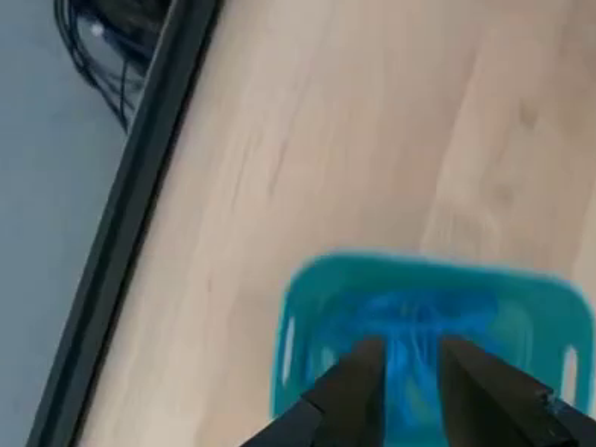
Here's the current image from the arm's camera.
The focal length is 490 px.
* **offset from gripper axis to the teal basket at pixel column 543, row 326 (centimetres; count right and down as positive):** [9.1, 6.8]
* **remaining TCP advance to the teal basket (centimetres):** 16.2
